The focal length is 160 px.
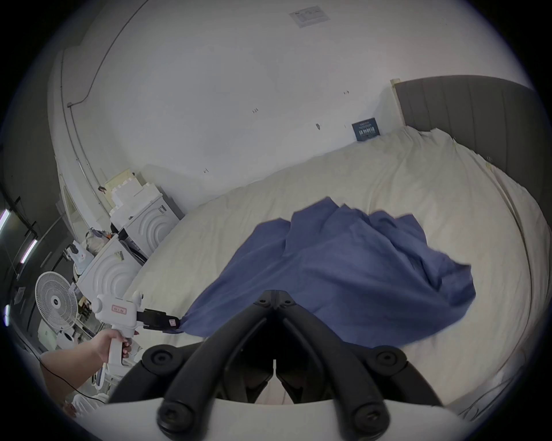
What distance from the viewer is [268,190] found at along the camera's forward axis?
2.779 ft

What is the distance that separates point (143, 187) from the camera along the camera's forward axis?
1269 mm

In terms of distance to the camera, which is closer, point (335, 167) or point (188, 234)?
point (335, 167)

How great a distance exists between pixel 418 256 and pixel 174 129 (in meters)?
1.66

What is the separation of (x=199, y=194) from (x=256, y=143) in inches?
30.22

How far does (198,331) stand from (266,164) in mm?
1116

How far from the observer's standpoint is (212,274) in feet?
1.56

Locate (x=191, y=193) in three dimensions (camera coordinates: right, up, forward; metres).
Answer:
(-0.842, 0.273, 1.476)

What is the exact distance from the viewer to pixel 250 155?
1.16m

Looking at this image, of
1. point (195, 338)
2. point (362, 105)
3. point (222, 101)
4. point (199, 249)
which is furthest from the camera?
point (222, 101)

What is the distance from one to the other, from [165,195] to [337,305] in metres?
1.94

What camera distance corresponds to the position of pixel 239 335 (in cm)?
6.0

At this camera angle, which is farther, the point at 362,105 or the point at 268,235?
the point at 362,105

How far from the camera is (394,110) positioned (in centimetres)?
73.9

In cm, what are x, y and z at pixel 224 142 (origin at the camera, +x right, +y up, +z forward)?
(-39.7, 60.1, 112.3)

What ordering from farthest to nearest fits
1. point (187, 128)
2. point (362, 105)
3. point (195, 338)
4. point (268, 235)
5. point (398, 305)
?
1. point (187, 128)
2. point (362, 105)
3. point (268, 235)
4. point (195, 338)
5. point (398, 305)

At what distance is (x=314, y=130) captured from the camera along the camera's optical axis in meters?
0.97

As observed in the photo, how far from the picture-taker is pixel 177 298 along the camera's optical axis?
0.46 m

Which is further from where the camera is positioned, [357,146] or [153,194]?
[153,194]

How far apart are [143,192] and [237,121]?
3.785 ft

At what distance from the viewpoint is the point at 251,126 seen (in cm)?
101.9

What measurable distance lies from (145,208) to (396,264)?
1.74m

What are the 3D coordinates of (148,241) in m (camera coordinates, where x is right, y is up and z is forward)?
(-1.139, -0.189, 1.162)
